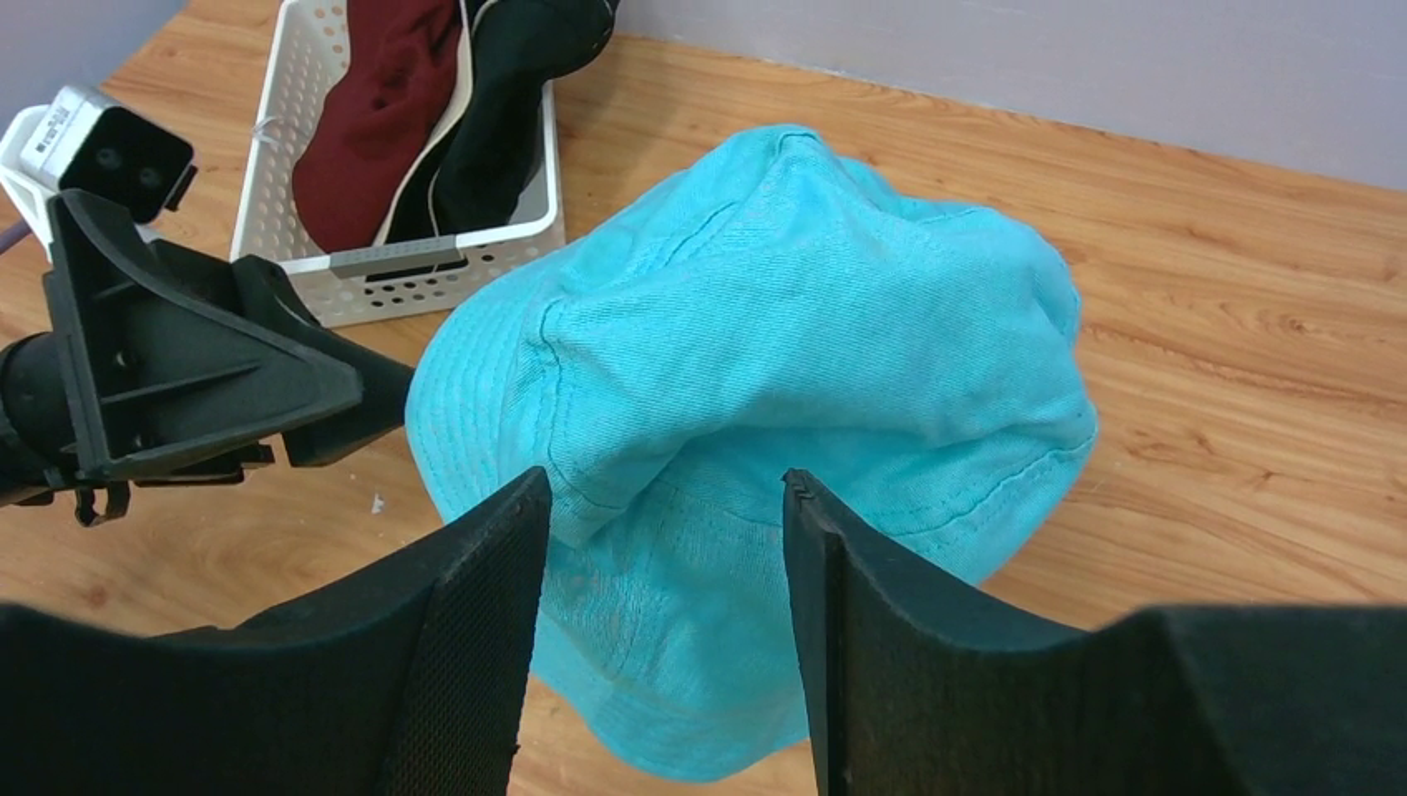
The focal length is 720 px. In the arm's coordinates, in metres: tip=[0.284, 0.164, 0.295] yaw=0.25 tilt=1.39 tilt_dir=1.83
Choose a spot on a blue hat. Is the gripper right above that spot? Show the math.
Blue hat: pixel (798, 319)
Spot straight below the gripper: (679, 543)
Error right in the image ~ 0.028 m
Error up in the image ~ 0.031 m
Image right, in the arm's axes = (cos(yaw), sin(yaw)) = (cos(0.25), sin(0.25)) = (0.969, 0.247)
Image up, in the arm's axes = (-sin(yaw), cos(yaw)) = (-0.247, 0.969)
Move = error right * image right + error up * image up = 0.028 * (0.969, 0.247) + 0.031 * (-0.247, 0.969) = (0.019, 0.037) m
Target = tip + move = (0.284, 0.164) + (0.019, 0.037) = (0.303, 0.201) m
Distance to move = sqrt(0.019**2 + 0.037**2) = 0.042 m
Lined up (within 0.02 m)? 0.042 >= 0.02, so no
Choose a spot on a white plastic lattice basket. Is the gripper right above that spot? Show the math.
White plastic lattice basket: pixel (379, 282)
Spot straight below the gripper: (679, 543)
Error right in the image ~ -0.217 m
Error up in the image ~ 0.242 m
Image right, in the arm's axes = (cos(yaw), sin(yaw)) = (cos(0.25), sin(0.25)) = (0.969, 0.247)
Image up, in the arm's axes = (-sin(yaw), cos(yaw)) = (-0.247, 0.969)
Move = error right * image right + error up * image up = -0.217 * (0.969, 0.247) + 0.242 * (-0.247, 0.969) = (-0.270, 0.181) m
Target = tip + move = (0.284, 0.164) + (-0.270, 0.181) = (0.014, 0.345) m
Distance to move = sqrt((-0.270)**2 + 0.181**2) = 0.325 m
Lined up (within 0.02 m)? 0.325 >= 0.02, so no
